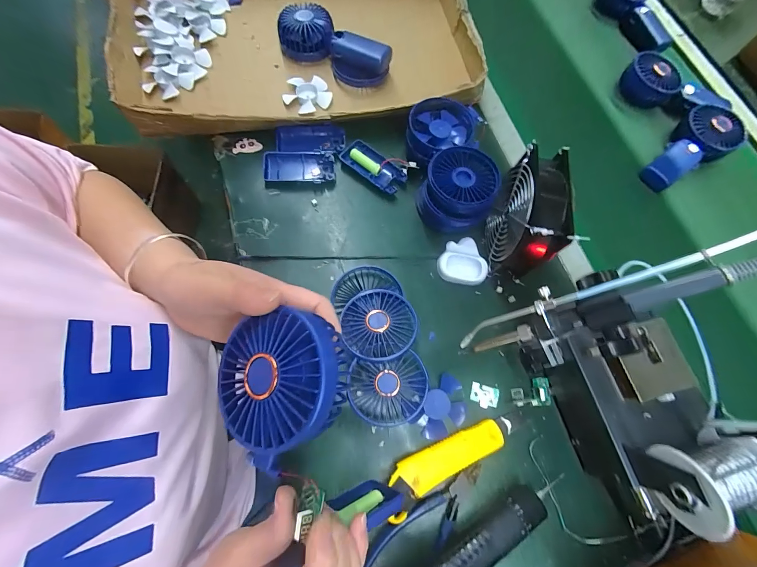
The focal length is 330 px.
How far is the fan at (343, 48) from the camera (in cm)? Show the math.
Endpoints: (277, 20), (389, 69)
Physical span ≈ 18.9 cm
Apparent span = √((389 − 277)² + (69 − 20)²) = 122 px
Distance = focal length × physical span / apparent span = 330 × 18.9 / 122 = 51.1 cm
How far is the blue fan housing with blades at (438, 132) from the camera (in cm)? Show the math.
Endpoints: (406, 131), (477, 131)
Physical span ≈ 10.0 cm
Apparent span = 477 − 406 = 71 px
Distance = focal length × physical span / apparent span = 330 × 10.0 / 71 = 46.5 cm
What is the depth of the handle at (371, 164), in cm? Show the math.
Endpoints: (339, 152), (406, 182)
Physical span ≈ 10.2 cm
Apparent span = √((406 − 339)² + (182 − 152)²) = 73 px
Distance = focal length × physical span / apparent span = 330 × 10.2 / 73 = 46.1 cm
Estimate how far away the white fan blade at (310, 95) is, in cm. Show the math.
Endpoints: (281, 96), (332, 96)
Physical span ≈ 7.7 cm
Apparent span = 332 − 281 = 51 px
Distance = focal length × physical span / apparent span = 330 × 7.7 / 51 = 49.8 cm
